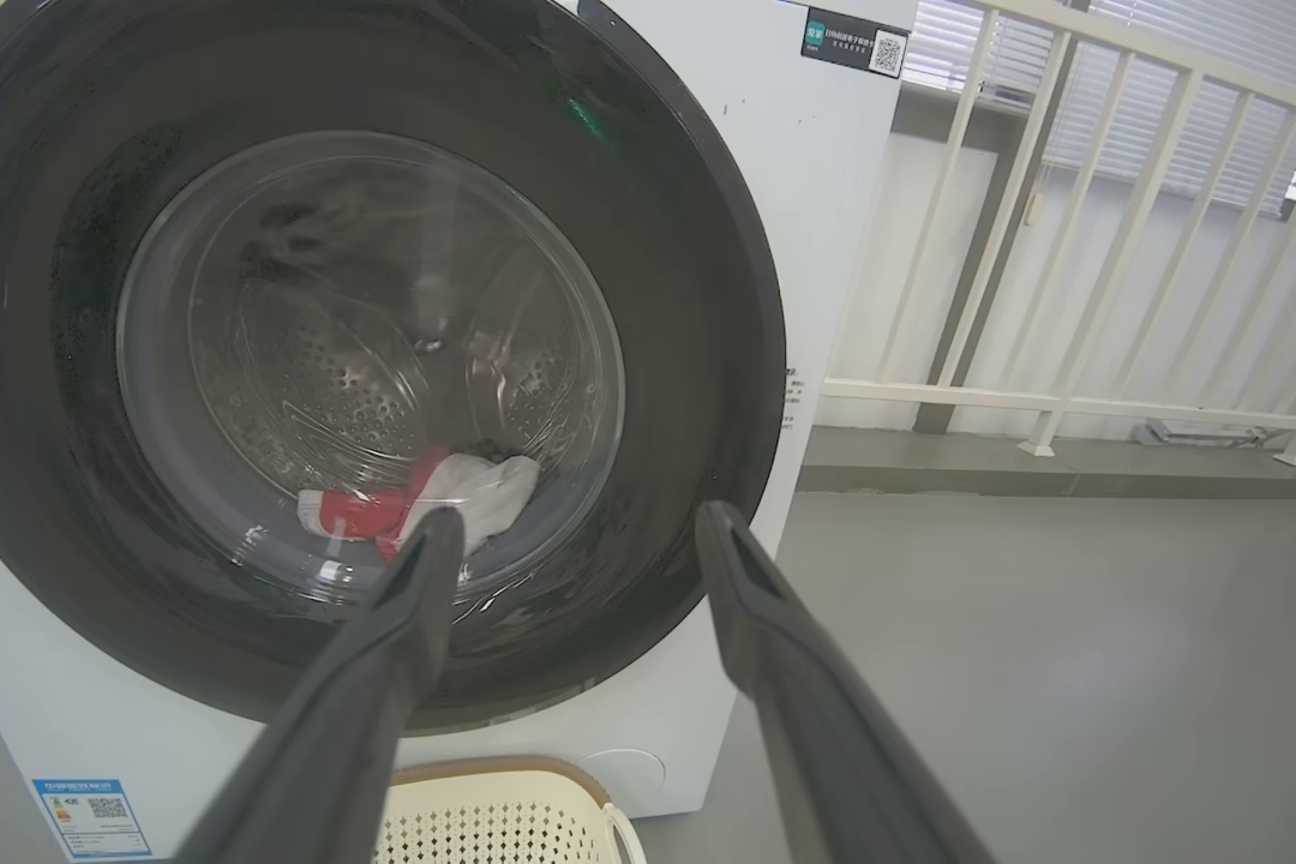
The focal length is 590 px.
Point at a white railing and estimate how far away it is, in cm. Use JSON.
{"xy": [1258, 328], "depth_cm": 175.0}
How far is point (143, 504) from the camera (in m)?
0.368
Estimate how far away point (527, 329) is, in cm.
41.7
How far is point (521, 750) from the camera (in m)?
0.528
